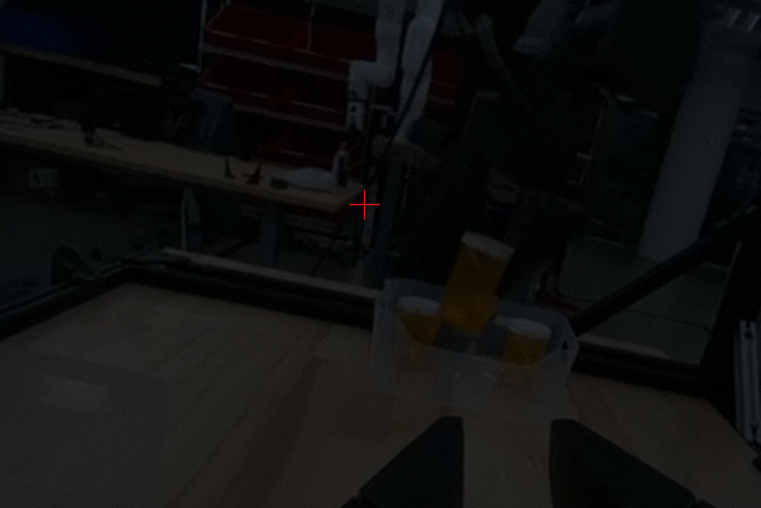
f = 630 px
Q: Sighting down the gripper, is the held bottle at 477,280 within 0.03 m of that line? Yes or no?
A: No.
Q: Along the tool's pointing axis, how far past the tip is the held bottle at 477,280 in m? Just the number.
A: 0.385
